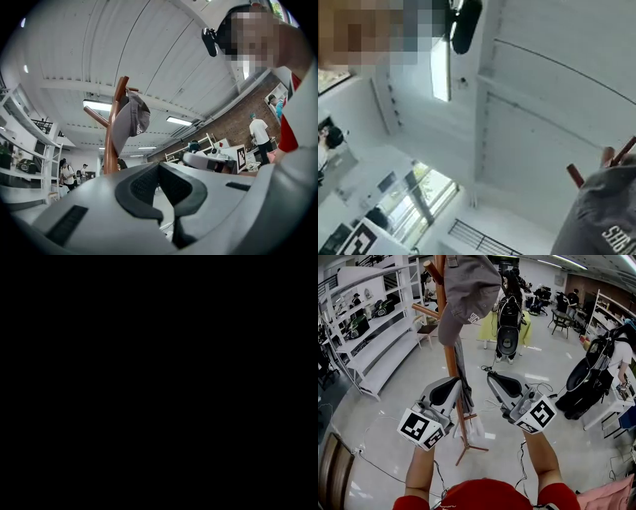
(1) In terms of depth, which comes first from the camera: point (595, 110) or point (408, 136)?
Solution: point (595, 110)
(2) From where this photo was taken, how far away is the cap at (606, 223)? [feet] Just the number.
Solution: 0.5
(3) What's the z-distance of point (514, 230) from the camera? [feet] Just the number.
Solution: 23.8
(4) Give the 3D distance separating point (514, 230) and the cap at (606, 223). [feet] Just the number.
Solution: 27.8
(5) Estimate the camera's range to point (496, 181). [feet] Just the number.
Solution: 9.2
